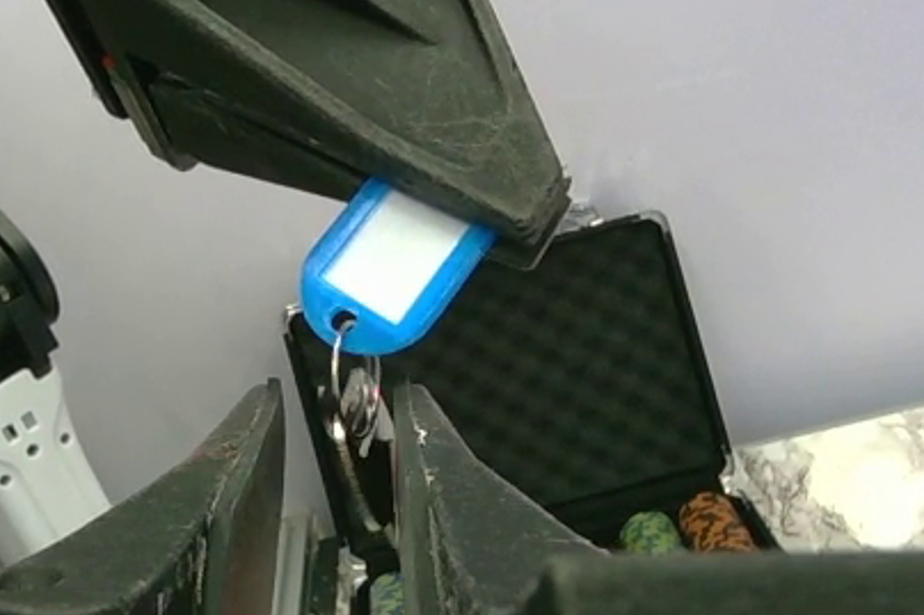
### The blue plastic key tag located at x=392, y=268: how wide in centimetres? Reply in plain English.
The real width of the blue plastic key tag located at x=392, y=268 is roughly 2.2 cm.

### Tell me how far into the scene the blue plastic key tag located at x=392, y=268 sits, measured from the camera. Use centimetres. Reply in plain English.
Relative to the camera, the blue plastic key tag located at x=392, y=268 sits at a depth of 13.5 cm.

